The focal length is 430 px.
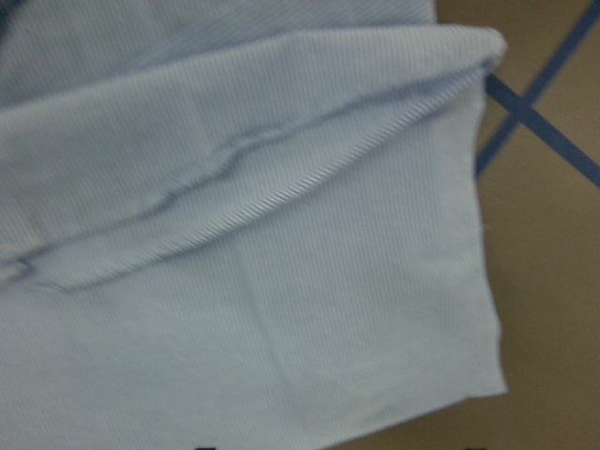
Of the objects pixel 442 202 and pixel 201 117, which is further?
pixel 442 202

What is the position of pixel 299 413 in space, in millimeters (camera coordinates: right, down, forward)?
(-1, 98, 222)

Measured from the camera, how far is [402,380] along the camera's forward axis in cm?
22.3

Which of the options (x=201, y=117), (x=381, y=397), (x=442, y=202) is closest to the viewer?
(x=201, y=117)

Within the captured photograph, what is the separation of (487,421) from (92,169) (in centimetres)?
24.1

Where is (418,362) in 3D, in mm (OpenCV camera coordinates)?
(60, 71, 222)

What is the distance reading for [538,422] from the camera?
0.814ft

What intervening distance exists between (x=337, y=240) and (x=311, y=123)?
5.4cm

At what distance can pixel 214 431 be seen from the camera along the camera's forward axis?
0.724 feet

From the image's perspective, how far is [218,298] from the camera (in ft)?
0.664

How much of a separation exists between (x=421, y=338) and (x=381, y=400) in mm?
39

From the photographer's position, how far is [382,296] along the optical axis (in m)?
0.210

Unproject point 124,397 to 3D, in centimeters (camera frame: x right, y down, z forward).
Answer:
(-8.7, 8.5, 21.2)

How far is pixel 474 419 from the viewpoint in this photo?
24.2cm

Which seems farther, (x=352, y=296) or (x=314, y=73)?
(x=352, y=296)

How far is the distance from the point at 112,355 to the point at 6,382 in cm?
5.2

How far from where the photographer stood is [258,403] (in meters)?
0.219

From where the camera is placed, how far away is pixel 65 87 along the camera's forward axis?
0.176 metres

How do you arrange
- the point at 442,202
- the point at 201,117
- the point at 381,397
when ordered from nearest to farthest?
the point at 201,117 → the point at 442,202 → the point at 381,397

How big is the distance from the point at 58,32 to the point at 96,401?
16.8 centimetres

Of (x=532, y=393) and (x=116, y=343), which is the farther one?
(x=532, y=393)

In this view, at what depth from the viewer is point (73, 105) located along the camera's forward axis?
0.169m

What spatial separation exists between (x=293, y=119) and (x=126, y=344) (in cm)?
13.0
